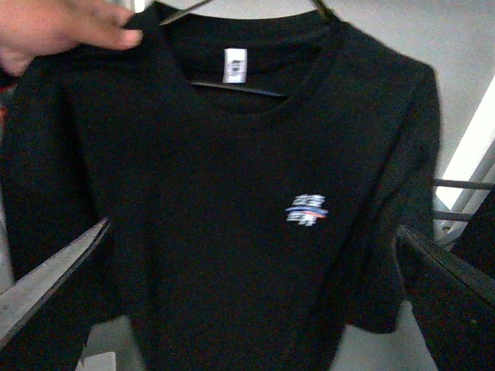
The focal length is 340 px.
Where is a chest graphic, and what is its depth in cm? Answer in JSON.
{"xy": [310, 209], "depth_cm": 34.4}
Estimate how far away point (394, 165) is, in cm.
32.0
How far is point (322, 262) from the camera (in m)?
0.37
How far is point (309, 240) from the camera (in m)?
0.36
